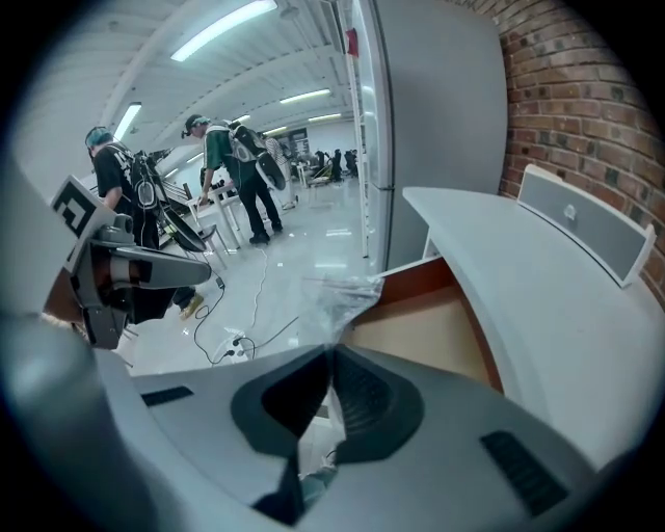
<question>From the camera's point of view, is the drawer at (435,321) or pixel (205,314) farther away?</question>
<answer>Pixel (205,314)</answer>
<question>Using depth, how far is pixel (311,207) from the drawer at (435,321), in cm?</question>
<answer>~290.5 cm</answer>
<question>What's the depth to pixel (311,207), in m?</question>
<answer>~2.829 m</answer>
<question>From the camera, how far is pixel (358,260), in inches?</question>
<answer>~53.0 in</answer>
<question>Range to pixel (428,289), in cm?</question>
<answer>~33.3 cm</answer>
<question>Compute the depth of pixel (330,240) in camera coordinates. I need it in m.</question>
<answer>~1.705 m</answer>
